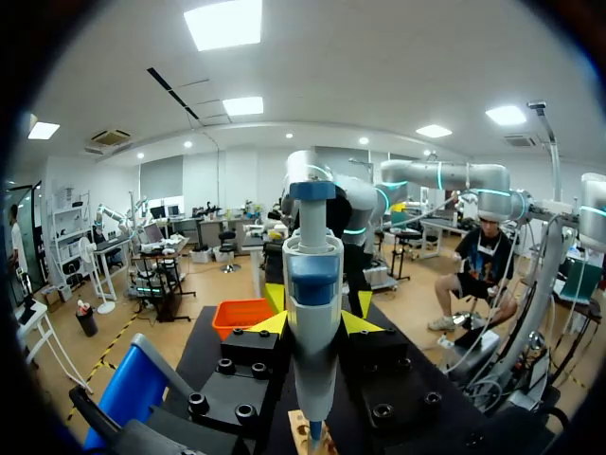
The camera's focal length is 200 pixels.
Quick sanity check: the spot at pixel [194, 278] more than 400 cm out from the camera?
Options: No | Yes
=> No
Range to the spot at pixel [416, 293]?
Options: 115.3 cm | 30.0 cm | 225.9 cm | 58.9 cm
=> 225.9 cm
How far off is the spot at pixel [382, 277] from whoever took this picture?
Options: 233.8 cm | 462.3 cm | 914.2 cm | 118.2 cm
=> 233.8 cm
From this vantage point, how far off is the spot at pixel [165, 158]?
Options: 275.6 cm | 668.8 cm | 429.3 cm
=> 429.3 cm
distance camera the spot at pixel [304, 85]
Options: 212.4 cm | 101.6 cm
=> 212.4 cm
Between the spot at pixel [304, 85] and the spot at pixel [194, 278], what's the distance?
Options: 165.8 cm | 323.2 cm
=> 323.2 cm
